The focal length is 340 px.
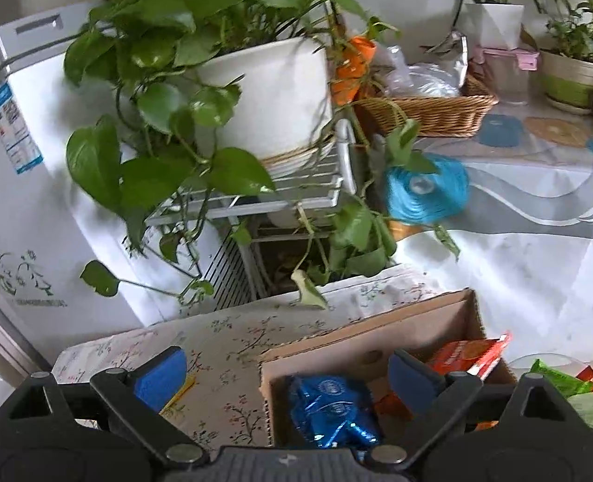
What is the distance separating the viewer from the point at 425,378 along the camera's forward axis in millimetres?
96

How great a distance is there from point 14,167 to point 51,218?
3.44 inches

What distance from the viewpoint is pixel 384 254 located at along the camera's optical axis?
1.249 ft

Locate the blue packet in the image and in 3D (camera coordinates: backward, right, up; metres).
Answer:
(329, 405), at (-0.231, 0.025, -0.120)

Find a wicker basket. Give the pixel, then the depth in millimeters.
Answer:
[427,110], 395 millimeters

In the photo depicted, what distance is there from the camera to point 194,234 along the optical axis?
36.7 cm

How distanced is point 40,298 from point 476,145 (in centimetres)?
73.0

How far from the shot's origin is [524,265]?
16.39 inches

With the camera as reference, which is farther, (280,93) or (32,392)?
(280,93)

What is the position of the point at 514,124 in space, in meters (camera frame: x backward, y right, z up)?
(-0.437, 0.335, 0.187)

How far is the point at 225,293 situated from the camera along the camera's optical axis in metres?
0.689

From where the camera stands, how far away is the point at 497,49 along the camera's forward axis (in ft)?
1.484

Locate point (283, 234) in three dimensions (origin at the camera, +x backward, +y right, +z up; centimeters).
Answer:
(-66.8, -2.4, 1.2)

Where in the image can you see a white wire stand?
(297, 191)

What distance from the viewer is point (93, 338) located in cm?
52.1

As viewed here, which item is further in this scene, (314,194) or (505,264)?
(505,264)

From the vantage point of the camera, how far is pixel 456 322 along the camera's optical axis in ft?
0.926

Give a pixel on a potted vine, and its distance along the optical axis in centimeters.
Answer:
(214,47), 27.8 centimeters

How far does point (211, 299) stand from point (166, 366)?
1.799ft

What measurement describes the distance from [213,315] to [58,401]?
40.6 cm
